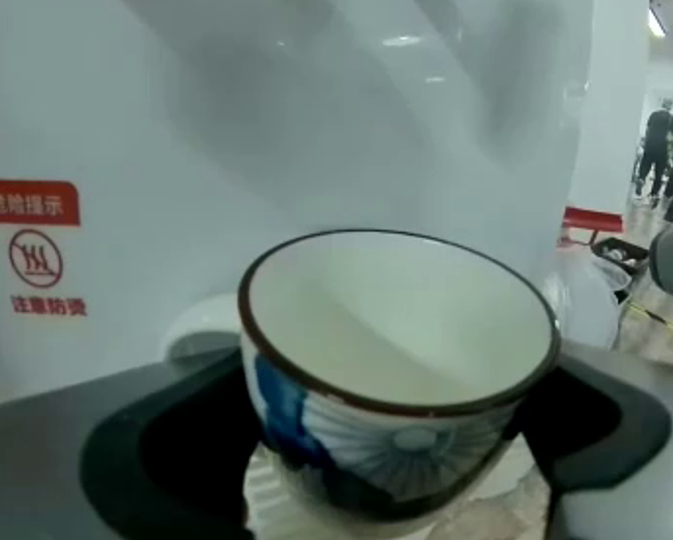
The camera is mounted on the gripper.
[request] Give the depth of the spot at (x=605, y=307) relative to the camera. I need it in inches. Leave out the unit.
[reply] 12.8
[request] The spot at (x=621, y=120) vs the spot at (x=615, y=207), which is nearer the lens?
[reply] spot at (x=621, y=120)
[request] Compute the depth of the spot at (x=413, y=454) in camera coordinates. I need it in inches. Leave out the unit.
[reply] 2.4
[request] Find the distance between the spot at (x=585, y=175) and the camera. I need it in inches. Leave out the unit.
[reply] 23.0
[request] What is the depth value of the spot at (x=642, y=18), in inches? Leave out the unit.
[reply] 16.9
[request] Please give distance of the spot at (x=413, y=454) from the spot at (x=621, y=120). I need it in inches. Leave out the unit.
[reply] 43.0
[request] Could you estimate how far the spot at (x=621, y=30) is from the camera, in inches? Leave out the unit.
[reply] 16.3
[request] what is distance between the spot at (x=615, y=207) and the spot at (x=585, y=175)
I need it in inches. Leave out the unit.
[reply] 15.0
